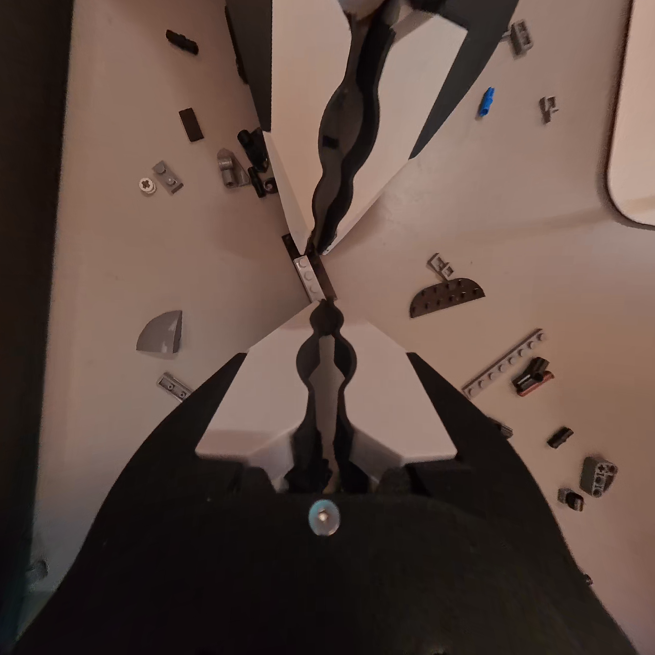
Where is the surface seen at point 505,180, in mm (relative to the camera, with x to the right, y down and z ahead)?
(112, -92, 172)

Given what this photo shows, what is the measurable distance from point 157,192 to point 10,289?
8.9 cm

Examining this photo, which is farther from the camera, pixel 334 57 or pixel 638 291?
pixel 638 291

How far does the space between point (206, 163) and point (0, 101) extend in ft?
0.309

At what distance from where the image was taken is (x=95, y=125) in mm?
155

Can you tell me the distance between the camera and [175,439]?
0.067m

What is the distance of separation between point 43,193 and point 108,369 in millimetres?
101

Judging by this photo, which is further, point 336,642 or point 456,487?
point 456,487

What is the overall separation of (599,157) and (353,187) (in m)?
0.175

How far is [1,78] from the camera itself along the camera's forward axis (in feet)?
0.439

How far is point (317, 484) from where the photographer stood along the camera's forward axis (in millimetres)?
168

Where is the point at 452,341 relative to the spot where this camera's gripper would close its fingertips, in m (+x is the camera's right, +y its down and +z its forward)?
(0.079, 0.024, 0.022)

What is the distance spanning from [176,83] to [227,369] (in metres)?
0.176

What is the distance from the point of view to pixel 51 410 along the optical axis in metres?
0.159

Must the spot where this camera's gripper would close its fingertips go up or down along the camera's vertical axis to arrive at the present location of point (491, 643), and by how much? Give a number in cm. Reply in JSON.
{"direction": "down", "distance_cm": 5.7}

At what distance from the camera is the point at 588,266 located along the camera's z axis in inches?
7.01

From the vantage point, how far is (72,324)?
0.519ft

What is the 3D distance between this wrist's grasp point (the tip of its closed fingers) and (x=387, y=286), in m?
0.042

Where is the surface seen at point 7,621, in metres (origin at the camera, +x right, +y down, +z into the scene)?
(-0.178, 0.164, 0.153)

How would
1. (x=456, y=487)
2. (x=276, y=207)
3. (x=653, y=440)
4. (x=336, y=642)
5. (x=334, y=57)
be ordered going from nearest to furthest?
(x=336, y=642), (x=456, y=487), (x=334, y=57), (x=276, y=207), (x=653, y=440)

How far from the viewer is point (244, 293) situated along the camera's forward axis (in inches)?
6.48

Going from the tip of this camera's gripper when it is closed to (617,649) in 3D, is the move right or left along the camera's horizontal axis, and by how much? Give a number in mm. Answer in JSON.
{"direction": "right", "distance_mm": 41}

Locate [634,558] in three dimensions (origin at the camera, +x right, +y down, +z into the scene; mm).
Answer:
(210, 158, 188)

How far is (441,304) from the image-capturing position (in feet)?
0.552

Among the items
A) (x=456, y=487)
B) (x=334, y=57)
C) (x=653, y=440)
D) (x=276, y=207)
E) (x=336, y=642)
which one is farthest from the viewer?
(x=653, y=440)

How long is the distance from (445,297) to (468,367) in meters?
0.048
